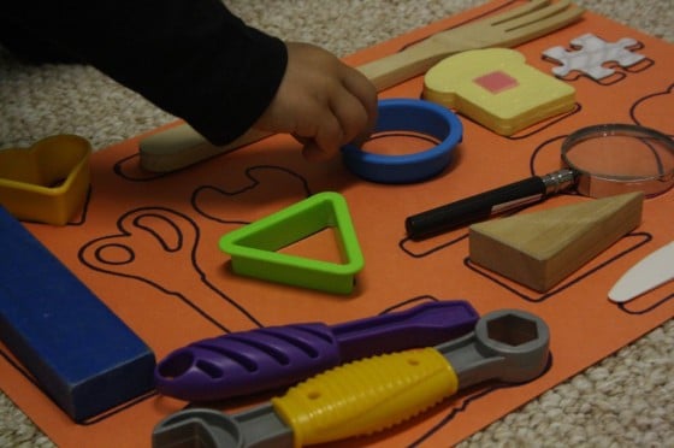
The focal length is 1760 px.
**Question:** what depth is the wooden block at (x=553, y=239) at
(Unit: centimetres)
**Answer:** About 91 centimetres.

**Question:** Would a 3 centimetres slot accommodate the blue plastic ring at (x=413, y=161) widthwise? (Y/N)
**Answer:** N

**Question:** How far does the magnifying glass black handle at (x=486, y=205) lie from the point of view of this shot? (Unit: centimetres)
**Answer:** 96 centimetres, roughly.

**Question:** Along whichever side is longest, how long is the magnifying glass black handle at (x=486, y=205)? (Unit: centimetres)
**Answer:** Around 10 centimetres, longest side.

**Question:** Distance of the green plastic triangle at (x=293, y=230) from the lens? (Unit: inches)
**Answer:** 38 inches.

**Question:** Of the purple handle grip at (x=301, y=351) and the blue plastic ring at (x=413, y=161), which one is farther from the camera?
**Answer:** It's the blue plastic ring.

